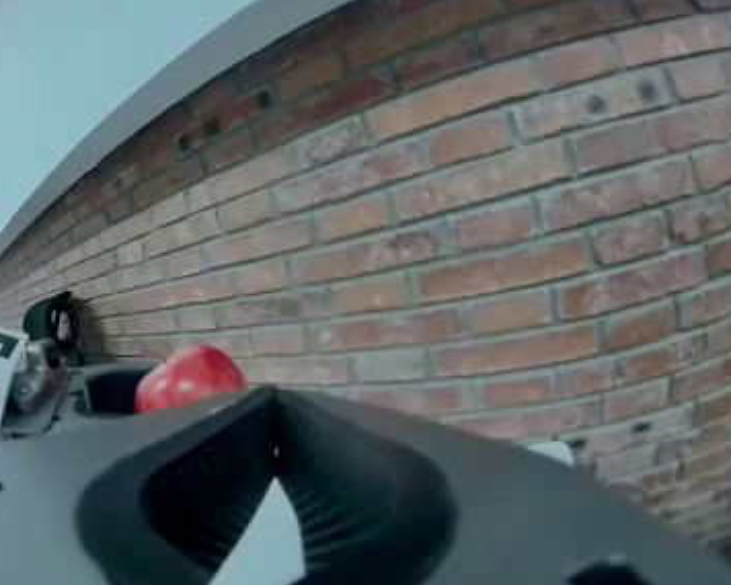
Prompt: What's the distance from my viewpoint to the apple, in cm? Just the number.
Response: 18.3

